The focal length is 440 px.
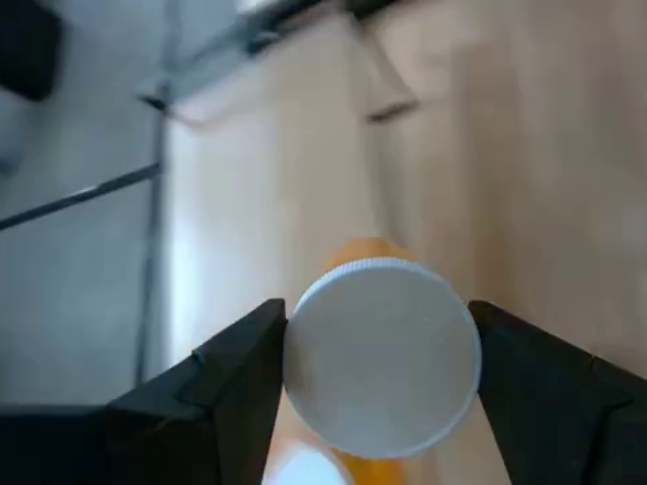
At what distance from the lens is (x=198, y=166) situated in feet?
1.25

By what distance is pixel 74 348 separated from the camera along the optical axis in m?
2.10

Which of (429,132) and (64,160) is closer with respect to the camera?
(429,132)

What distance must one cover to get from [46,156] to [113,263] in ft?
3.65

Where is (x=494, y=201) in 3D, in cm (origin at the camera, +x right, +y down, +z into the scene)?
(15.4, -3.7, 38.6)

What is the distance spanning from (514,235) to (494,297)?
0.06 m

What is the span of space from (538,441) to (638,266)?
0.32 metres

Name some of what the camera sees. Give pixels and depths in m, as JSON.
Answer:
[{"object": "round white cap", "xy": [380, 354], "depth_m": 0.100}]

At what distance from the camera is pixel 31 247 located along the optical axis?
2547 mm

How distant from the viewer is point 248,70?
380mm

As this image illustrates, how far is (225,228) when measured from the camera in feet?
1.14

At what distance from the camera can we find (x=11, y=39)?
8.659 ft

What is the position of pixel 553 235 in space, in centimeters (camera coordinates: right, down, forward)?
(19.1, -0.6, 35.3)

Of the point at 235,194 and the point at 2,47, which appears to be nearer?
the point at 235,194

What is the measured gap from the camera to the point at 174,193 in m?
0.39

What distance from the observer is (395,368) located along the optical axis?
10.0 cm

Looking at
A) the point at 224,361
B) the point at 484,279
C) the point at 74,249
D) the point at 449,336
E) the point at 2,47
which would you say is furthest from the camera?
the point at 2,47

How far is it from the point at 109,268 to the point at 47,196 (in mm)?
854
